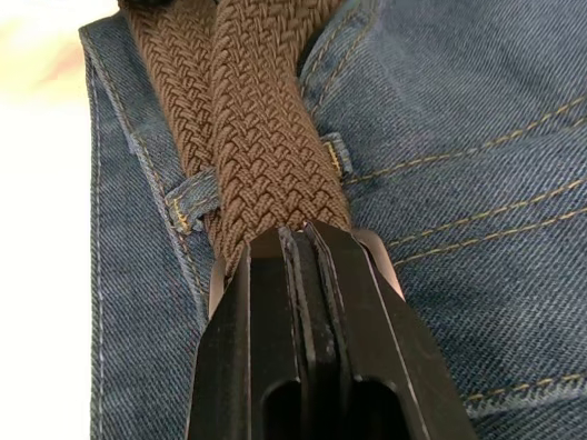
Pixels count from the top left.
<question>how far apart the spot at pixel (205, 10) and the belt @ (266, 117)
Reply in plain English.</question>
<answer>The real-world distance between the spot at pixel (205, 10) and the belt @ (266, 117) is approximately 60 mm.</answer>
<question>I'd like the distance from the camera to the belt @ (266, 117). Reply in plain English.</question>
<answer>The camera sees the belt @ (266, 117) at a depth of 113 mm.</answer>
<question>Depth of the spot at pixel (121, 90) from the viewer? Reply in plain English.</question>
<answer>The spot at pixel (121, 90) has a depth from the camera of 151 mm.</answer>
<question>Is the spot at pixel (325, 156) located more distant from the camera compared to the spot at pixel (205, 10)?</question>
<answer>No.</answer>
